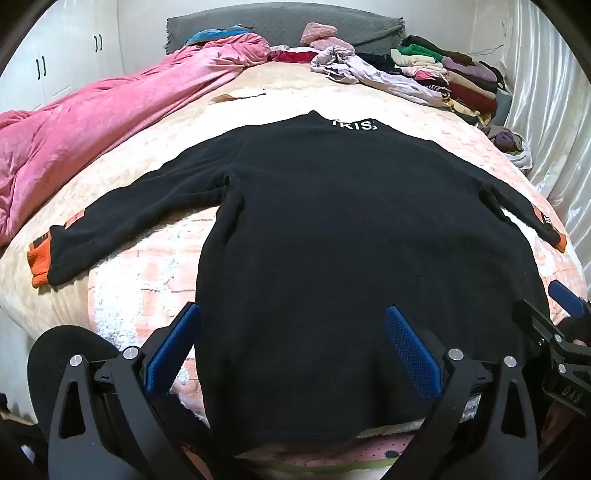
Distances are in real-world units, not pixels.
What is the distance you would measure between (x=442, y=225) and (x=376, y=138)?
19.9cm

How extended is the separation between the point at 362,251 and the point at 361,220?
1.43 inches

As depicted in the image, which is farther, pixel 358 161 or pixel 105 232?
pixel 358 161

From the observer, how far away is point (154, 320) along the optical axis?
0.16 metres

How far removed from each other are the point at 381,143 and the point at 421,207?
0.496ft

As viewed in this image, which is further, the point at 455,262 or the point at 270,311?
the point at 455,262

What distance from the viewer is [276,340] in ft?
0.48

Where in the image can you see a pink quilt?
(92,129)

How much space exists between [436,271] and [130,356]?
227 millimetres

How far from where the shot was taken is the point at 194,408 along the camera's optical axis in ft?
0.40

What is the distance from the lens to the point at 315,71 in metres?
0.91

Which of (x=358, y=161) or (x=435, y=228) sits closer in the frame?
(x=435, y=228)

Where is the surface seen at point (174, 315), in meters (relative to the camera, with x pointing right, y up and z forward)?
(-0.097, -0.059, 0.161)

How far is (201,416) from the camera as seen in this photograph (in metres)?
0.12

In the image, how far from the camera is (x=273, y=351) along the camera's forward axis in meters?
0.14

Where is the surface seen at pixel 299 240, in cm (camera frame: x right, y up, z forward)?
(0.5, 0.2, 19.1)

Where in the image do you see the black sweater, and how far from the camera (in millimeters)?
(351,240), 195 millimeters

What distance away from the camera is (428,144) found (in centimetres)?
35.0

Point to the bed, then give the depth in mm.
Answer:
(148,281), 174 mm

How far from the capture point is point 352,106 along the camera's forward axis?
0.49 m

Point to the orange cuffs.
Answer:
(39,264)
